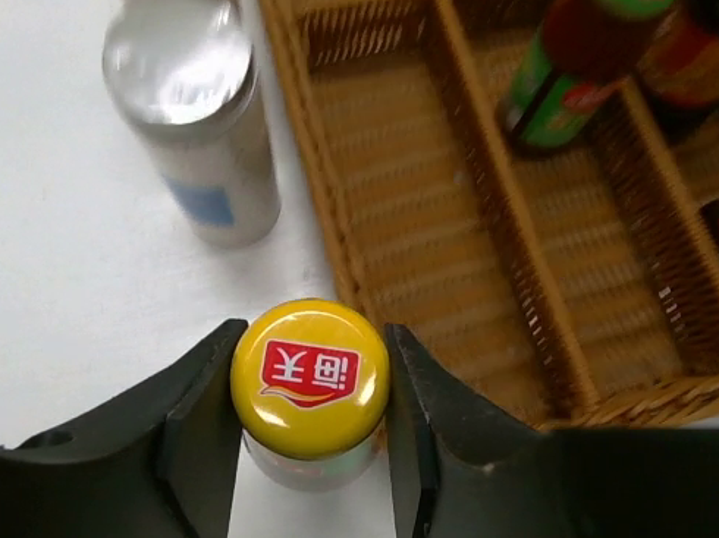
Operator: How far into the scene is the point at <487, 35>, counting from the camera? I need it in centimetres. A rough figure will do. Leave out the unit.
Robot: 39
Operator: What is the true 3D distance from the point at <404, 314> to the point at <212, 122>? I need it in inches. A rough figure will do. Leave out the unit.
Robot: 7
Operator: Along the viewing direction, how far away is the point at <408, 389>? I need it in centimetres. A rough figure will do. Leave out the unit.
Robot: 10
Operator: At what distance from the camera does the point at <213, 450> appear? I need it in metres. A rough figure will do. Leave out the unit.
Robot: 0.10
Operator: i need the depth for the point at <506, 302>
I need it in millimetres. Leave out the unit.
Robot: 343
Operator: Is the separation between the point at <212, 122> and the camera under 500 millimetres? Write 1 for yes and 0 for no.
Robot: 1
